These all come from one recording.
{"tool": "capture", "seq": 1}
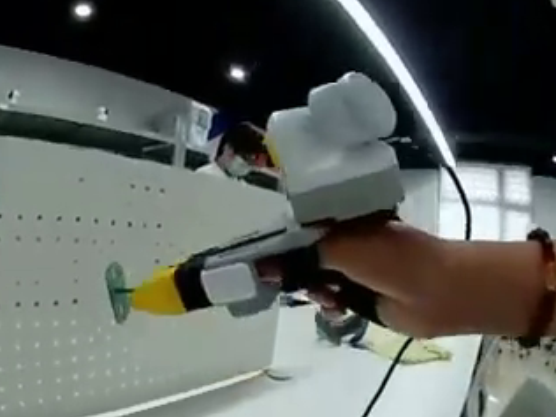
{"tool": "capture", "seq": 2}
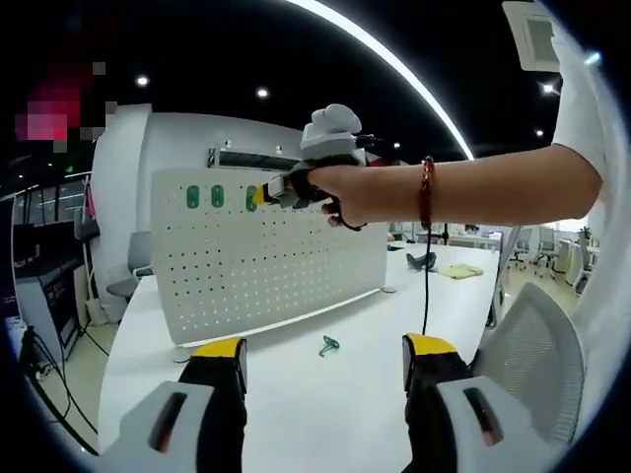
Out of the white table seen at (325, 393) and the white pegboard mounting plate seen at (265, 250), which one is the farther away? the white pegboard mounting plate
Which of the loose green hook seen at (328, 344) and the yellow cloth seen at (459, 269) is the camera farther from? the yellow cloth
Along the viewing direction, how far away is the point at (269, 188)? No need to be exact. about 11 in
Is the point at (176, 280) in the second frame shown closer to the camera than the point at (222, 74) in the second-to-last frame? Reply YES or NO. YES
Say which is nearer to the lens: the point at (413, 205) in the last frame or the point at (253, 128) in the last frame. the point at (413, 205) in the last frame
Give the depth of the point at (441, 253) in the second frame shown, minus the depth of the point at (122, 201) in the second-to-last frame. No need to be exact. 37 in
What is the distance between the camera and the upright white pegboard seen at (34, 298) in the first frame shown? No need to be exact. about 14 in
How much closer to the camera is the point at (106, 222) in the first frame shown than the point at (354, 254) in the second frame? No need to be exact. 8 in
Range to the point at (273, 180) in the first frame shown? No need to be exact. about 167 in
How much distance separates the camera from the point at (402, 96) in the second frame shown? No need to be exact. about 100 in
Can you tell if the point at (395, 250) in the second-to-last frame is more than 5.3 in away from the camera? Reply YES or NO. YES
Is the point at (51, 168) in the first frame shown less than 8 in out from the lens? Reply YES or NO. NO
